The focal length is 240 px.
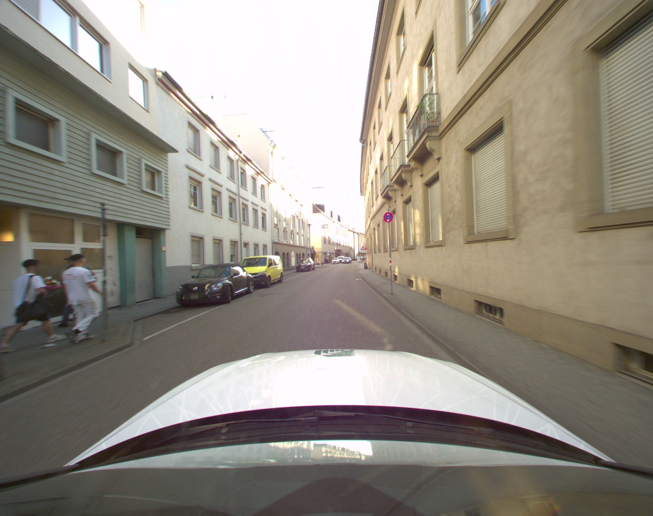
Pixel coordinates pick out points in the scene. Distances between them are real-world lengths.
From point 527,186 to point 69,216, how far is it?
1115 cm

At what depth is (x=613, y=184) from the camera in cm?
294

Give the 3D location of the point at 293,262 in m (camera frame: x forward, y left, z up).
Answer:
(34.80, 5.36, -0.82)

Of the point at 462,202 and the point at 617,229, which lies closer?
the point at 617,229

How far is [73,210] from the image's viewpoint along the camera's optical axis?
6.79 metres

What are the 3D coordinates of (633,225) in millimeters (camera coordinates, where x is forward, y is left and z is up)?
(2622, -3246, 325)

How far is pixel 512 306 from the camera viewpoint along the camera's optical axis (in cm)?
446

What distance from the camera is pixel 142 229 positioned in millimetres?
10421

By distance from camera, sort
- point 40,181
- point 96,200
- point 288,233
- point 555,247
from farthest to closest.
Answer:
point 288,233
point 96,200
point 40,181
point 555,247

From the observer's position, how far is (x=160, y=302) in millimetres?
10048

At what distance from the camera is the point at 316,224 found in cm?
5943

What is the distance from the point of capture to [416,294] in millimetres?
9021

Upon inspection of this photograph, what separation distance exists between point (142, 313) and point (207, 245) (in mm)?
7007

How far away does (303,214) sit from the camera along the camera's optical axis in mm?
42871

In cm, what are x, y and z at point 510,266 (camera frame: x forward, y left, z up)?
(451, -331, -18)

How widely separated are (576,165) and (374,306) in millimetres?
5552

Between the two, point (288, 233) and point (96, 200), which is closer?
point (96, 200)

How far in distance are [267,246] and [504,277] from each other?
22512 mm

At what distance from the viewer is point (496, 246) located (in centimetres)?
488

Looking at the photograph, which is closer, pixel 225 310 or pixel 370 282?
pixel 225 310

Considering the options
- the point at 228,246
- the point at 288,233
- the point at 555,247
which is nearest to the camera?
the point at 555,247

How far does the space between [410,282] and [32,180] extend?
490 inches

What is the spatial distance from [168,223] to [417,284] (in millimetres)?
10938
